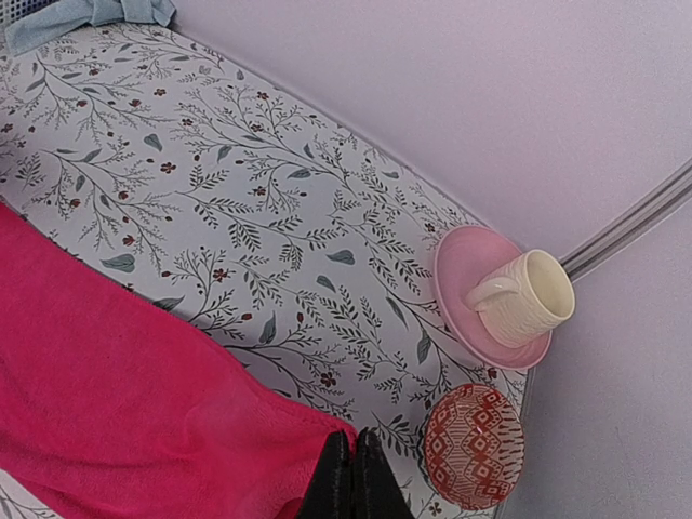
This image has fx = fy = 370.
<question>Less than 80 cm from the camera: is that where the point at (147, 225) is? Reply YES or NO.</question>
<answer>YES.</answer>
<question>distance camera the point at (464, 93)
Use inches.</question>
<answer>About 16.9 in.</answer>
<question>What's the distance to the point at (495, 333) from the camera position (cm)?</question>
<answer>About 40.3 cm.</answer>
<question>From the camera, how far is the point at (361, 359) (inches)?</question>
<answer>About 13.5 in.</answer>
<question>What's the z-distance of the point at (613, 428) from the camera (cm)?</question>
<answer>About 29.1 cm.</answer>
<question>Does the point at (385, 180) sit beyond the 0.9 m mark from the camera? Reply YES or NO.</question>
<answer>NO.</answer>
